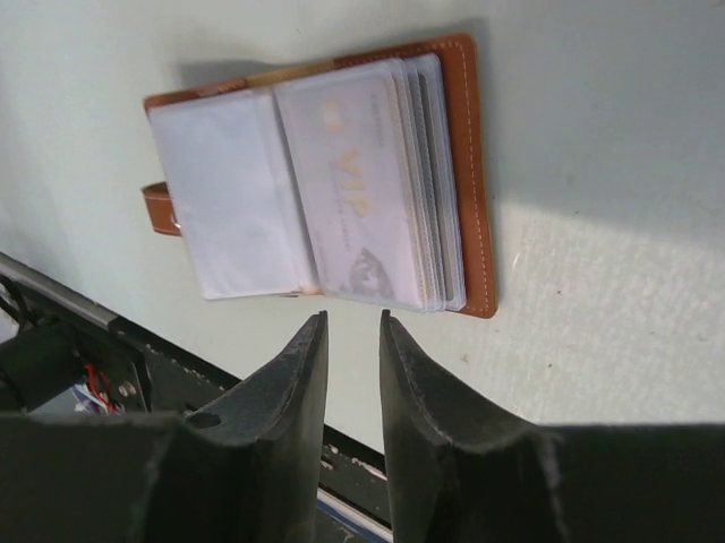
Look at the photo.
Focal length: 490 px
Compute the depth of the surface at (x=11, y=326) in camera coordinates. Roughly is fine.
About 52 centimetres
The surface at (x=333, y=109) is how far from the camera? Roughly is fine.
About 18 centimetres
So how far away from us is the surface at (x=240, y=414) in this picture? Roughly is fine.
About 8 centimetres
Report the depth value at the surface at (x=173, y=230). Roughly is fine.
About 25 centimetres
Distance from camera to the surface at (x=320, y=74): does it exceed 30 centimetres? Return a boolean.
False
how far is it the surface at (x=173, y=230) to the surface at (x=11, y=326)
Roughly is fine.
About 41 centimetres
